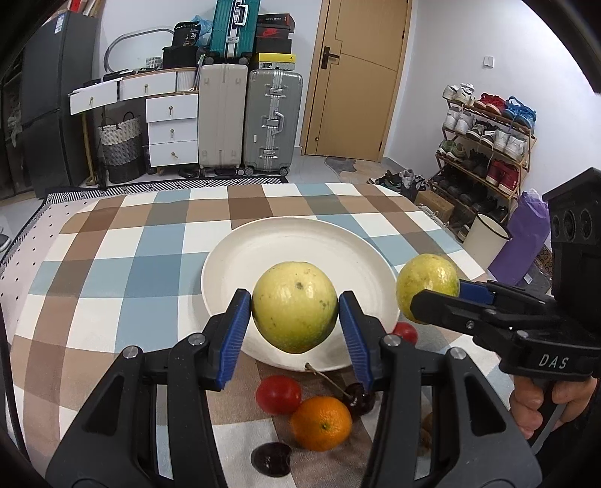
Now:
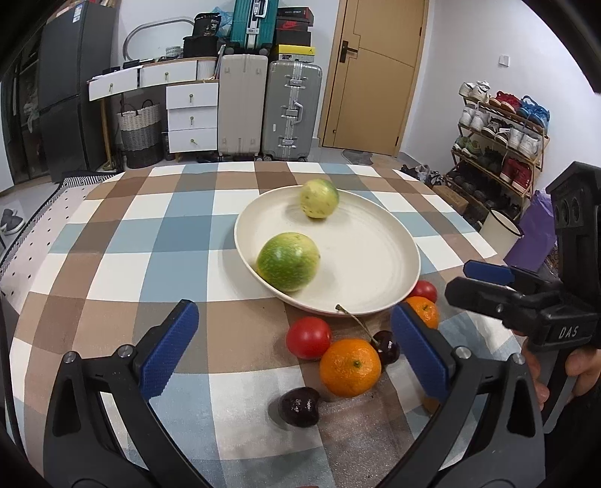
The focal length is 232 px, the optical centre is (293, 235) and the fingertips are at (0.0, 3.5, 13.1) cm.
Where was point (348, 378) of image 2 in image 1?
[317, 439]
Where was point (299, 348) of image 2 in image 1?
[268, 407]
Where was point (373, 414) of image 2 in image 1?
[347, 461]
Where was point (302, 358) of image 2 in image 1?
[272, 415]
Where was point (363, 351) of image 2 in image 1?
[332, 412]
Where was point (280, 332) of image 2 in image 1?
[250, 386]
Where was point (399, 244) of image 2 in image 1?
[378, 278]
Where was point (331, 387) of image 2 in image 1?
[301, 444]
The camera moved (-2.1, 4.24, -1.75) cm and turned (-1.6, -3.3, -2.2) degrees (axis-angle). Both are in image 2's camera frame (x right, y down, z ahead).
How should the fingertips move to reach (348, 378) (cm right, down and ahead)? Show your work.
Match in image 1: (317, 439)
Lens distortion: too large to triangulate
Estimated depth ≈ 13.8 cm
Right of the camera ≈ 3.9 cm
Down from the camera ≈ 10.2 cm
From the fingertips = (right, down, depth) - fingertips = (3.9, 10.2, 13.8) - (0.0, 3.5, 13.1) = (3.9, 6.7, 0.7) cm
If I closed now, would that point be between the fingertips? no
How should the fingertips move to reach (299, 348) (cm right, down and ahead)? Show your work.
Match in image 1: (268, 407)
Lens distortion: too large to triangulate
Estimated depth ≈ 16.8 cm
Right of the camera ≈ 0.4 cm
Down from the camera ≈ 9.0 cm
From the fingertips = (right, down, depth) - fingertips = (0.4, 9.0, 16.8) - (0.0, 3.5, 13.1) = (0.4, 5.5, 3.7) cm
If I closed now, would that point be between the fingertips? no
